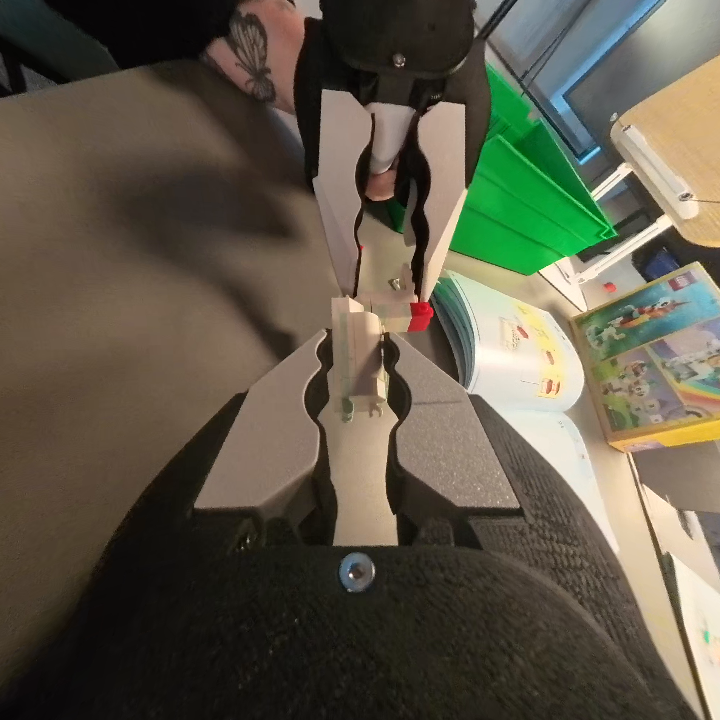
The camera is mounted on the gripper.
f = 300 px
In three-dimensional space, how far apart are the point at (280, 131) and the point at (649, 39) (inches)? Just about 55 inches.
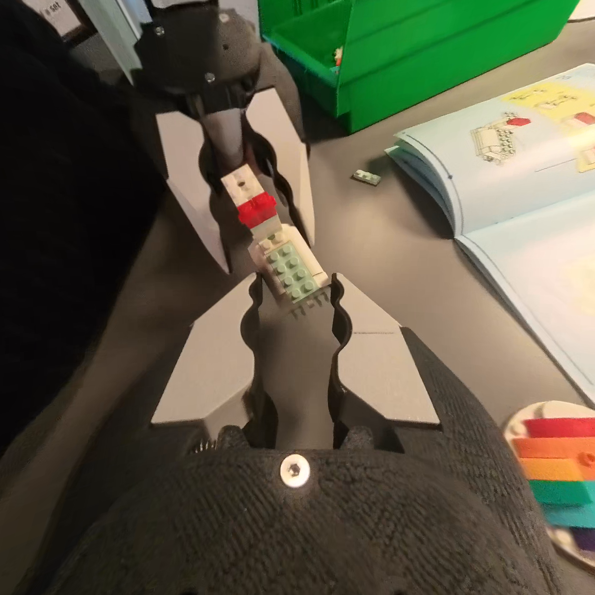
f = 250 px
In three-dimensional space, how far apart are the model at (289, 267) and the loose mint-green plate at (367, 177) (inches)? Just about 6 inches.
